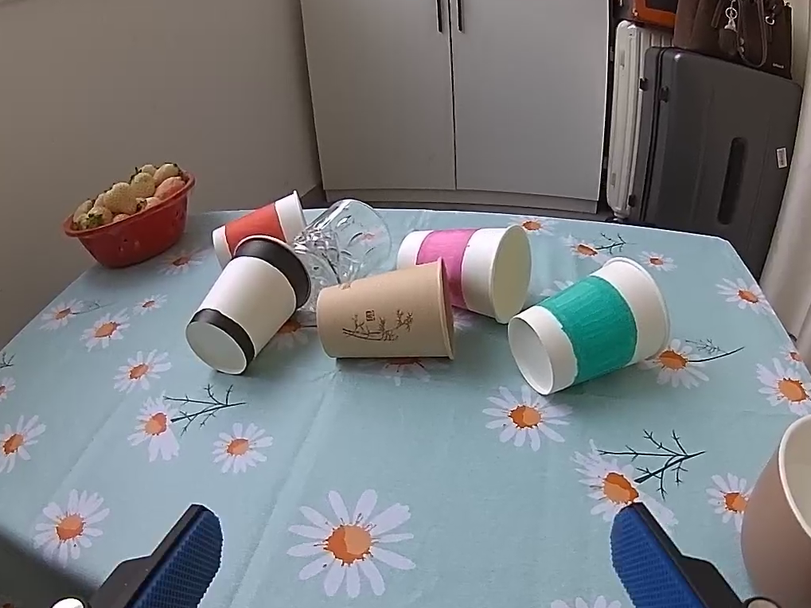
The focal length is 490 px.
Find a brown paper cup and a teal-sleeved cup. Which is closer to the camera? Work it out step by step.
Brown paper cup: pixel (394, 313), depth ≈ 31.4 cm
Teal-sleeved cup: pixel (610, 320), depth ≈ 28.5 cm
Comparison: 28.5 < 31.4
Closer: teal-sleeved cup
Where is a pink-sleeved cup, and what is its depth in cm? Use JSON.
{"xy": [487, 263], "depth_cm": 33.8}
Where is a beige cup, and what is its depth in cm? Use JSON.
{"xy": [801, 528], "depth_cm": 14.6}
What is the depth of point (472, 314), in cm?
39.4
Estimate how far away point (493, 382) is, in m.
0.330
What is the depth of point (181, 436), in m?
0.309
